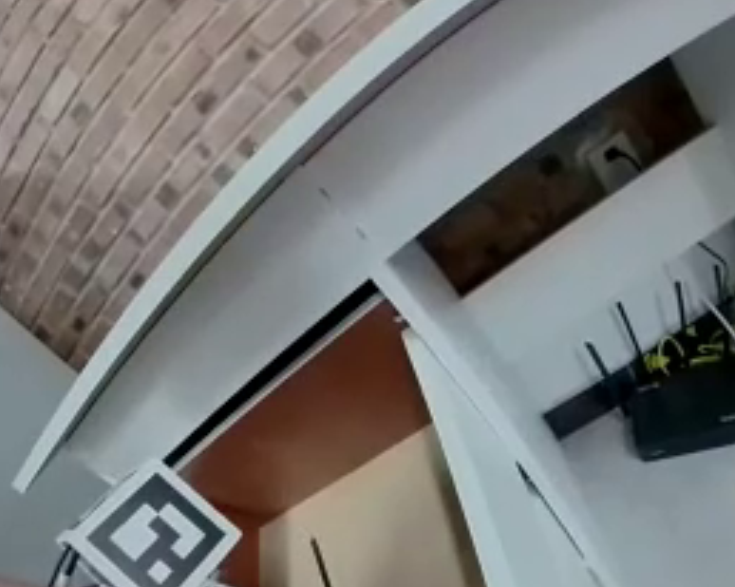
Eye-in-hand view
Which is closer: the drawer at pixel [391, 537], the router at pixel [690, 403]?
drawer
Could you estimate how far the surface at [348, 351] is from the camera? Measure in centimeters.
31.2
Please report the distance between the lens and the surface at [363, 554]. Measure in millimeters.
311
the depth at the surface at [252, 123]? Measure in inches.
30.1
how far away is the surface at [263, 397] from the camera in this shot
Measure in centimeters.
32.0
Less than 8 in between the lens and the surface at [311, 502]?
no
